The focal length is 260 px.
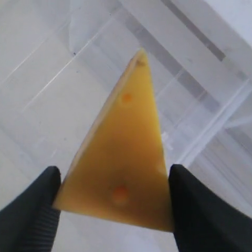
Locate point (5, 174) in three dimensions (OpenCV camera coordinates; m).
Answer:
(-0.147, 0.059, 0.313)

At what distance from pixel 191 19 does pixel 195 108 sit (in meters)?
0.100

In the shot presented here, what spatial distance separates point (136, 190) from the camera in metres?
0.096

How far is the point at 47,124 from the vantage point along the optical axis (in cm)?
33.1

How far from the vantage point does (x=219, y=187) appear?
328 millimetres

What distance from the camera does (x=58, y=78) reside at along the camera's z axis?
34.3cm

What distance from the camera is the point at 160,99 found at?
26.8 centimetres

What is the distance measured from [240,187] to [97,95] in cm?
20.2

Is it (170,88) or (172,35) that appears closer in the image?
(172,35)

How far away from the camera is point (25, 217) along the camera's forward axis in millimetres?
77

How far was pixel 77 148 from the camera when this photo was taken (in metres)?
0.334

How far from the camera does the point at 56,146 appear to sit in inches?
12.96

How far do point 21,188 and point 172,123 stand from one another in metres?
0.195

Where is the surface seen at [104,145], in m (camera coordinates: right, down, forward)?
(-0.009, 0.008, 0.101)

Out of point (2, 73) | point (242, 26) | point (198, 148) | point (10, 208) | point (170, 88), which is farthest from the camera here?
point (2, 73)

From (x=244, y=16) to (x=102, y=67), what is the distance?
0.213m

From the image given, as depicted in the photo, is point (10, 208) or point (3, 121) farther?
point (3, 121)

